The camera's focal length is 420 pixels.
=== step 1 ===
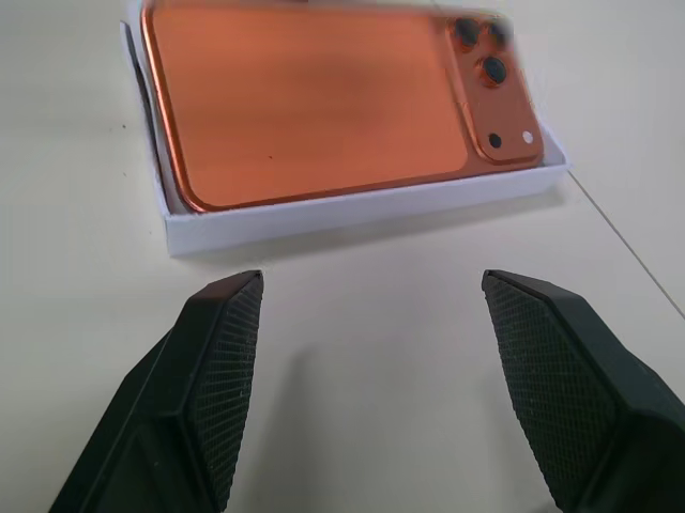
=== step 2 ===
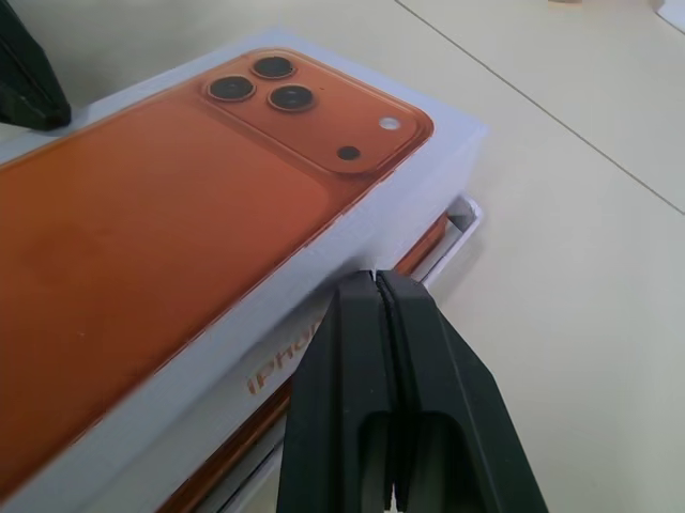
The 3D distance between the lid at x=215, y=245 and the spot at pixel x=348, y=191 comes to 3.6 centimetres.
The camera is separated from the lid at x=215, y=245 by 9.4 centimetres.
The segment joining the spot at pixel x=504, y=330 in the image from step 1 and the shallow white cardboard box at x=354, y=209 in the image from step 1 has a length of 9.0 centimetres.
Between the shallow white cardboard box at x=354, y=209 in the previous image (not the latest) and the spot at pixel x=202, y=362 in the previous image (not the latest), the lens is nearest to the spot at pixel x=202, y=362 in the previous image (not the latest).
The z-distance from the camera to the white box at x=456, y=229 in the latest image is 16.7 centimetres.
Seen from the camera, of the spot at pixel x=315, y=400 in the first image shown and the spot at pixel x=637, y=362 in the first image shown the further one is the spot at pixel x=315, y=400 in the first image shown.
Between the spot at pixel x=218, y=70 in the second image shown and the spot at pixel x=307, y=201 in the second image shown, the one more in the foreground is the spot at pixel x=307, y=201 in the second image shown.
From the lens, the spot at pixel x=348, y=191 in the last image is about 10.7 centimetres away.
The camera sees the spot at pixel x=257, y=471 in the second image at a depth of 10.6 centimetres.
